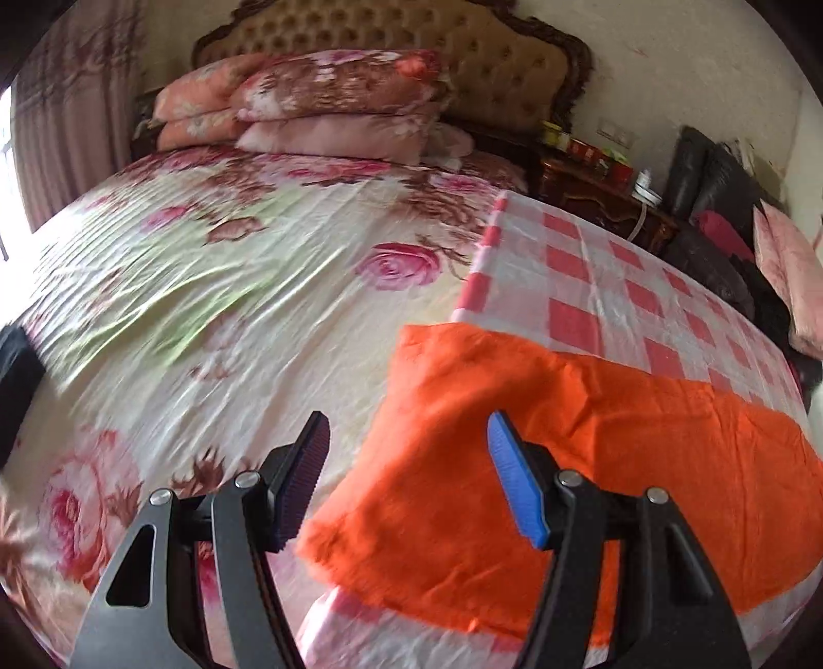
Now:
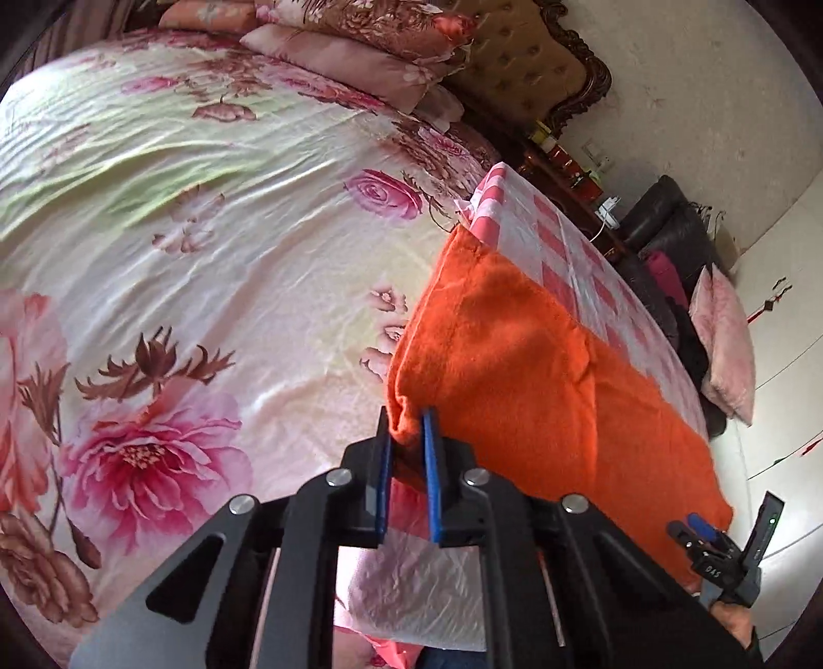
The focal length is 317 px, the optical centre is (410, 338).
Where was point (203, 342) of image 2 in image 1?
[246, 454]
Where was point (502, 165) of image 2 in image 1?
[505, 194]
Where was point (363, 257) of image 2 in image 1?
[383, 340]
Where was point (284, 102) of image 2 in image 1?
[289, 199]
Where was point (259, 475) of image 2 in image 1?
[301, 558]
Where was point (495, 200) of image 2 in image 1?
[488, 247]
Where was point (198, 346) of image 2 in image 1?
[242, 458]
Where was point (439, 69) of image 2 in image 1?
[427, 110]
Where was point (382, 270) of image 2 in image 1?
hidden
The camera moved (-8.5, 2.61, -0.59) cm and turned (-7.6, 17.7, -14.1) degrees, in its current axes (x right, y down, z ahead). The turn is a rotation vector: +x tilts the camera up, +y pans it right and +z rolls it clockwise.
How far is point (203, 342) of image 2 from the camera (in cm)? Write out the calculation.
Match in image 1: (246, 454)
Lens distortion: too large to triangulate
Depth: about 21.2 cm
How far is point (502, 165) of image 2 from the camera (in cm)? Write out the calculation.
Match in image 1: (505, 194)
Lens distortion: too large to triangulate
Depth: about 45.7 cm
